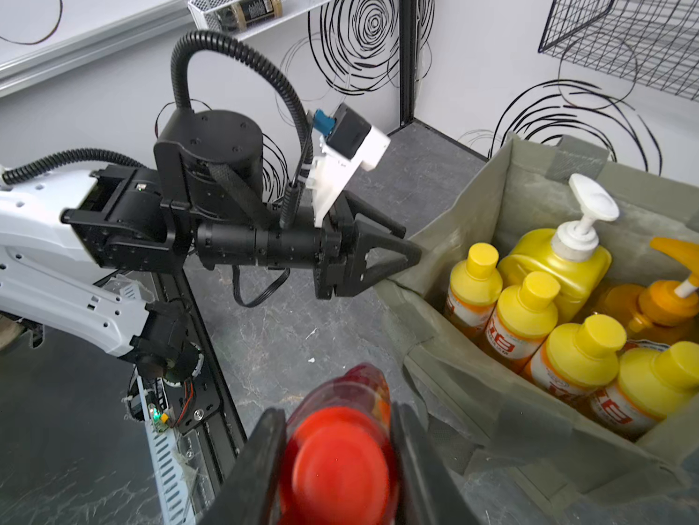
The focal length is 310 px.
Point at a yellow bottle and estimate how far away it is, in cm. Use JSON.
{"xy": [565, 252], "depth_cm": 30.9}
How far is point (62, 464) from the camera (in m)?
0.49
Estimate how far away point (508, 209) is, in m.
0.38
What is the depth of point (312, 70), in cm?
71.5
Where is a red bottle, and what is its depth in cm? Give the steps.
Pixel: (340, 465)
Edge pixels: (287, 444), (390, 444)
Span in pixels = 390 − 287 = 103 px
True span ≈ 2.3 cm
Distance = focal length × true span / span in pixels = 310 × 2.3 / 103 = 6.9 cm
